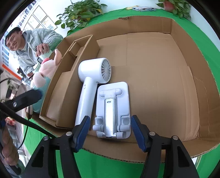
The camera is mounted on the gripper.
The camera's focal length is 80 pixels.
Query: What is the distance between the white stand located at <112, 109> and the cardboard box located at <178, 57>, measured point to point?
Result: ~23 cm
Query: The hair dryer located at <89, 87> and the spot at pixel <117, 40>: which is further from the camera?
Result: That's the spot at pixel <117, 40>.
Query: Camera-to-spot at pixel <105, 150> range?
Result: Estimated at 10 cm.
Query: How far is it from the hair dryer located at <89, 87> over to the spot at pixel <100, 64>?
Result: Roughly 5 cm in a straight line.
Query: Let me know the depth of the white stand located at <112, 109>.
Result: That's 16 cm.
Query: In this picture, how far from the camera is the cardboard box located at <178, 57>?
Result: Roughly 17 cm from the viewpoint.
